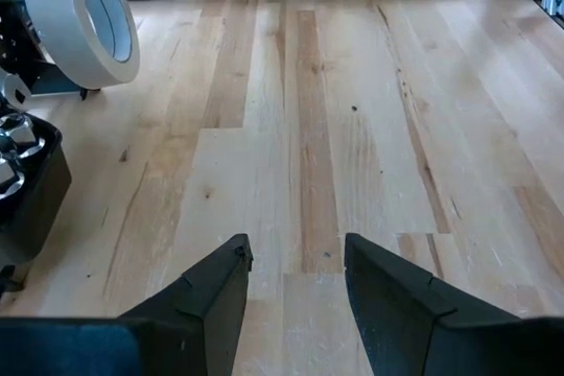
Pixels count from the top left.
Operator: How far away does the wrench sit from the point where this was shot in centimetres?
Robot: ~26 cm
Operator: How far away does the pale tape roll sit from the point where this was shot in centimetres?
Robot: ~28 cm
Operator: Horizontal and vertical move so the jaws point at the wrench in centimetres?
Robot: Left: 21 cm, up: 4 cm
